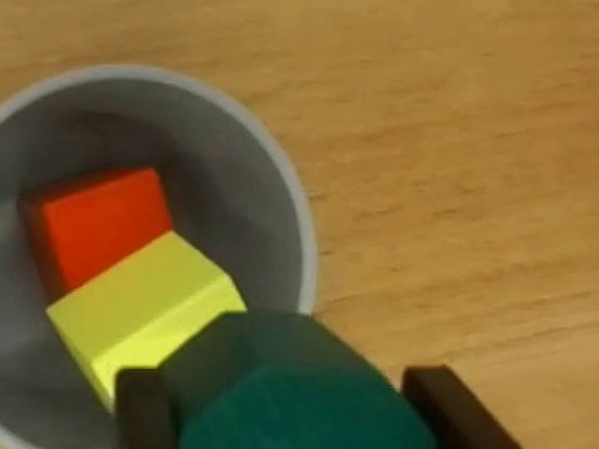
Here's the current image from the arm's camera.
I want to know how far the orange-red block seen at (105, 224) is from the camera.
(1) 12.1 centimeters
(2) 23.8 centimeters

2

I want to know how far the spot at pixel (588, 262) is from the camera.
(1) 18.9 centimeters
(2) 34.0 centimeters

2

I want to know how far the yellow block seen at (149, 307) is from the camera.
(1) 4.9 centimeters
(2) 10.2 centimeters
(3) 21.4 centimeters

3

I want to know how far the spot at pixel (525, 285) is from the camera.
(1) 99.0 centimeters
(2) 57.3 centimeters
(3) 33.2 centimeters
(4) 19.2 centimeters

3

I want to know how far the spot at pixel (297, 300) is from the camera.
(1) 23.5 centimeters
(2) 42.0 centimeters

1

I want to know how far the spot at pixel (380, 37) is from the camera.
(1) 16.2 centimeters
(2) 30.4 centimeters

2

